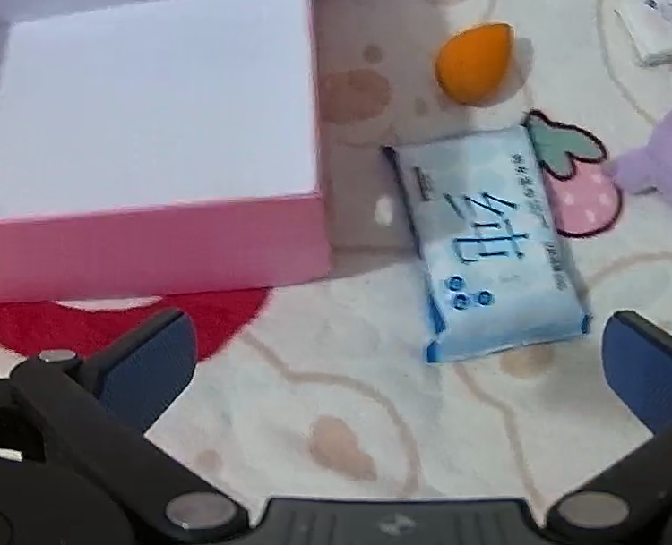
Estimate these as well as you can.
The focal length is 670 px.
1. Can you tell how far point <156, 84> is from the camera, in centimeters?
40.5 cm
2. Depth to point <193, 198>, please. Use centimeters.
38.0 cm
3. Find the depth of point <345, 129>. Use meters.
0.388 m
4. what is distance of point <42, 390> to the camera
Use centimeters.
9.0 cm
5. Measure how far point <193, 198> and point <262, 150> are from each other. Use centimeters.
4.9 cm
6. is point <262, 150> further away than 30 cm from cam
yes
